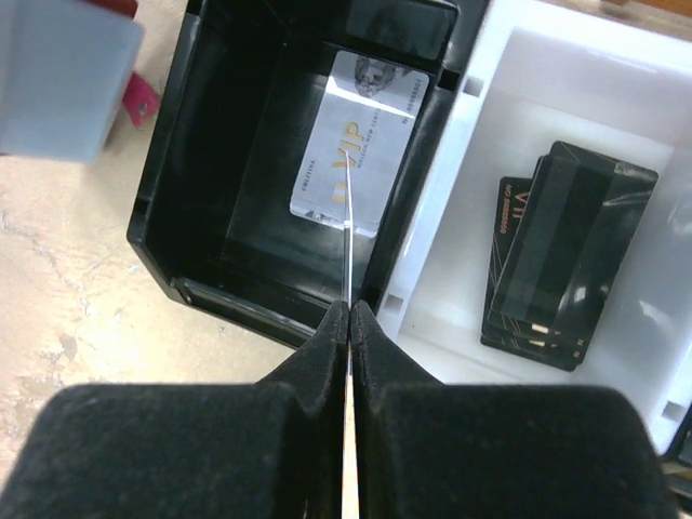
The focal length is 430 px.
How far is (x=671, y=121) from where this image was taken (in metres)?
0.183

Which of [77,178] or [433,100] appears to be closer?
[433,100]

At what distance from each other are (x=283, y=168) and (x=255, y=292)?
0.076 metres

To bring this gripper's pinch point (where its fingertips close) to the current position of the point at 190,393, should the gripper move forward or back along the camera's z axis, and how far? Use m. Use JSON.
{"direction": "back", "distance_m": 0.115}

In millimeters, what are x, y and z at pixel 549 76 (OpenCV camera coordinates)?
(85, -82, 182)

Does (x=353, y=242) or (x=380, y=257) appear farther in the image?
(x=353, y=242)

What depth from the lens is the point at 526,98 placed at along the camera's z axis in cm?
22.3

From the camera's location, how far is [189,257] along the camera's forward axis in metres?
0.235

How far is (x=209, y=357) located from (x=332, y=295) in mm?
96

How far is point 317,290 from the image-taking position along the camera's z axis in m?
0.260

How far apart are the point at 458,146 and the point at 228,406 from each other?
0.491ft

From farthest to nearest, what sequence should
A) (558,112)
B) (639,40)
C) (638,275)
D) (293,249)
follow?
(293,249) → (558,112) → (638,275) → (639,40)

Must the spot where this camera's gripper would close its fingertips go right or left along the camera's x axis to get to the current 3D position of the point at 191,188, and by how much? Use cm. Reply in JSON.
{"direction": "left", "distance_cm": 8.0}

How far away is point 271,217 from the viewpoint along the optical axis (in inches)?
10.21

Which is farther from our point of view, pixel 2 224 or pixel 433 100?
pixel 2 224

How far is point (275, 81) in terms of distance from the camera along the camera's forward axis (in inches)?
9.71

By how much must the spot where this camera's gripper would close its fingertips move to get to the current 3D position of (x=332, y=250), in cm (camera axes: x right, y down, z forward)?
(-1.1, -2.5, 10.5)

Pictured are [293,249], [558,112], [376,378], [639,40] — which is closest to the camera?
[376,378]

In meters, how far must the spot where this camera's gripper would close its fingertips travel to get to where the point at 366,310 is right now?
0.017

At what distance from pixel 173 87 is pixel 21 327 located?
243 millimetres

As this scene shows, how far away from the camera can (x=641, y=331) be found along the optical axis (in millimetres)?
182

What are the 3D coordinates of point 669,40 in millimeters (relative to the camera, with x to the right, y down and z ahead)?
(110, -78, 145)

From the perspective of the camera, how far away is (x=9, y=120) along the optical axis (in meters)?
0.211

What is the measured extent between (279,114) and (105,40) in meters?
0.094

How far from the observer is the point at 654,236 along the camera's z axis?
197 millimetres

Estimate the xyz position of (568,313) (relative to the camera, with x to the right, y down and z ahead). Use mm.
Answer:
(112, 25, 220)

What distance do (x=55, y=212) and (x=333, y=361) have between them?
11.50 inches
